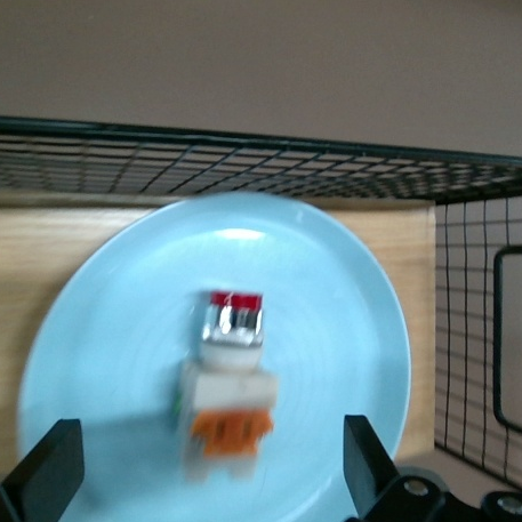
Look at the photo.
> How far do you have to raise or lower the gripper, in its own frame, to point straight at the plate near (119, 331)?
1.0 in up
> distance from camera to the plate?
7.9 in
> What's the lateral misalignment of the plate relative to the jaws?
1.8 in to the left
